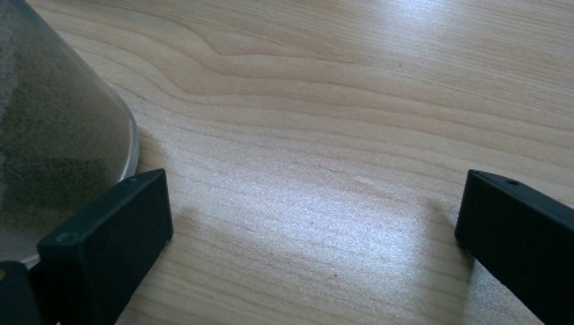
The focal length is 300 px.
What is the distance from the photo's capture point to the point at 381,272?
10.8 centimetres

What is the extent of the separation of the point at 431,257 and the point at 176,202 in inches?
4.03

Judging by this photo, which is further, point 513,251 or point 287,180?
point 287,180

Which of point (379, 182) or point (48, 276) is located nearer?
point (48, 276)

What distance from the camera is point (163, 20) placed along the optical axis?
17.4 centimetres

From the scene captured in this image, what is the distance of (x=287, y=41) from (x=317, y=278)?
12.4 centimetres

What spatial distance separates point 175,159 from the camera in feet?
0.430

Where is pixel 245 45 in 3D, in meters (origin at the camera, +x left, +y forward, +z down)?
(0.023, 0.162, -0.065)

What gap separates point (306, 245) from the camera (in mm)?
113

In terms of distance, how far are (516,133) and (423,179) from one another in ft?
0.174

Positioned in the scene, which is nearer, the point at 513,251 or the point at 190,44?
the point at 513,251

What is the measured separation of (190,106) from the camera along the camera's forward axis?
0.143 m

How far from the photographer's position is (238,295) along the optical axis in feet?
0.343

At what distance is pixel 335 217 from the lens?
4.65 inches

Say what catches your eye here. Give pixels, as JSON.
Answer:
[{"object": "grey jar", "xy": [54, 136]}]

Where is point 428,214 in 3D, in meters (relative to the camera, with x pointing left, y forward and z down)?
(-0.057, 0.118, 0.021)

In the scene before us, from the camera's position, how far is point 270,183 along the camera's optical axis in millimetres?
125

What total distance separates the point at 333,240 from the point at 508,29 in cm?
15.8
